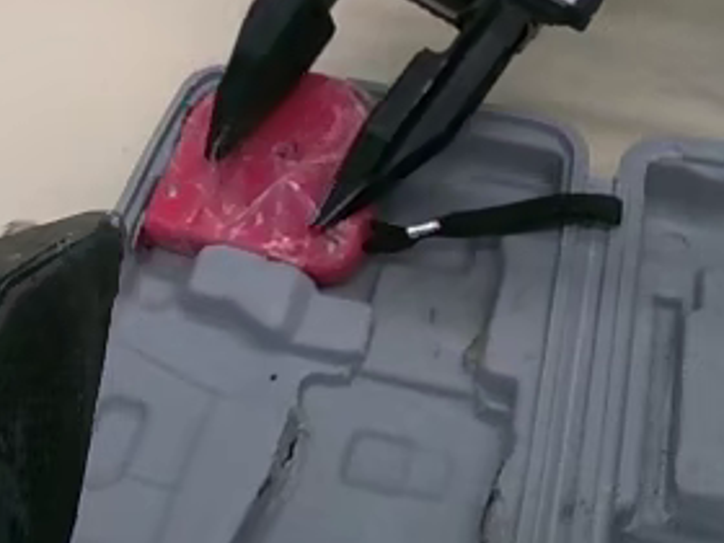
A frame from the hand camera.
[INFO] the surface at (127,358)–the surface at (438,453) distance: 8cm
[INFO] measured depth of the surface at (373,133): 26cm
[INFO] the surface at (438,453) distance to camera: 24cm
